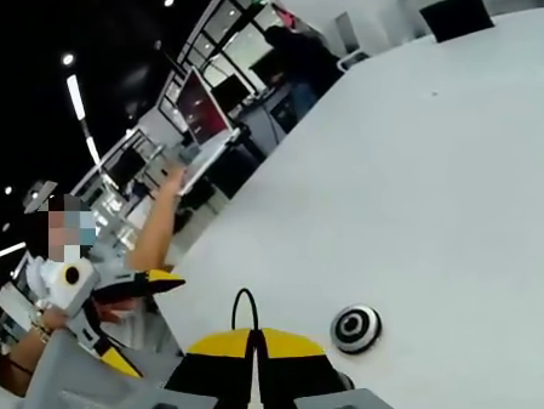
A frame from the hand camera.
Need the farther of the surface at <469, 109> and the surface at <76, 70> from the camera. Answer in JSON. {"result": "surface at <76, 70>"}
Depth to the surface at <344, 0>, please. [cm] No need to be exact. Answer in JSON. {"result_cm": 171}
Estimate how far from the lens the surface at <184, 187> is. [cm] No need to be exact. Answer in JSON. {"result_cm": 70}
Which one is more distant from the lens: the surface at <379, 81> or the surface at <315, 384>? Answer in JSON. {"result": "surface at <379, 81>"}
